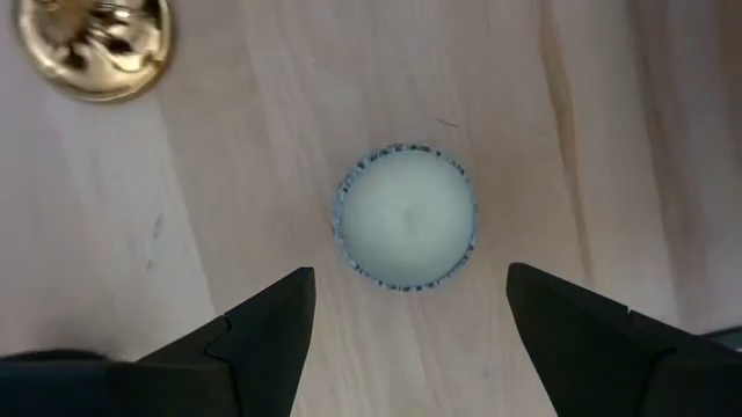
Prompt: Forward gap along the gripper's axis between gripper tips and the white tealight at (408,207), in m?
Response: Looks like 0.053 metres.

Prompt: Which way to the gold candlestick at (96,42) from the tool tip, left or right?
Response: Should be left.

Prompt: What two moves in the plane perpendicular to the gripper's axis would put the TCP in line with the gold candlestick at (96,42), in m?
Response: Move the gripper 0.132 metres left and 0.070 metres up.

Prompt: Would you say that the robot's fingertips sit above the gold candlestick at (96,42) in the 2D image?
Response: No.

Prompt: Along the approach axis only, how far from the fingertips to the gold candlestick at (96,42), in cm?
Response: Roughly 8.1 centimetres ahead of the tips.

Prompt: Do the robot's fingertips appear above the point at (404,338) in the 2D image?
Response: Yes.

